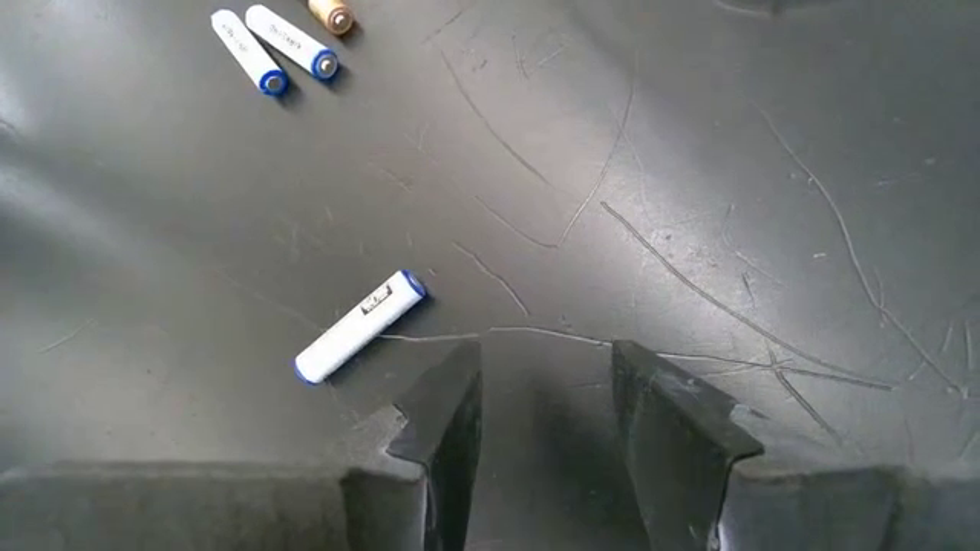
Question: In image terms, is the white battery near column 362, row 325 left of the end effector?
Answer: yes

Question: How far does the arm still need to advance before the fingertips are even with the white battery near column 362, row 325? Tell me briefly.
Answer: 3.1 cm from the fingertips.

